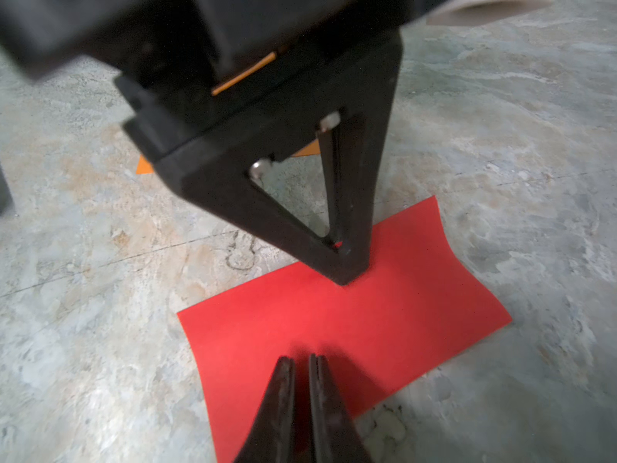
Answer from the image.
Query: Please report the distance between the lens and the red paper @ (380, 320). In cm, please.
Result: I'd say 10.7 cm.
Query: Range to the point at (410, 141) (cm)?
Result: Depth: 16.1 cm.
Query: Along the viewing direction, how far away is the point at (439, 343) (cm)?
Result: It's about 10.4 cm away.
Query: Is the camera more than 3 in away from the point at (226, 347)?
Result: Yep.
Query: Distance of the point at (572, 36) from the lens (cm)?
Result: Roughly 22.8 cm.
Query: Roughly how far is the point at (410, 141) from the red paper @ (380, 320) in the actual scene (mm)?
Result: Roughly 106 mm.
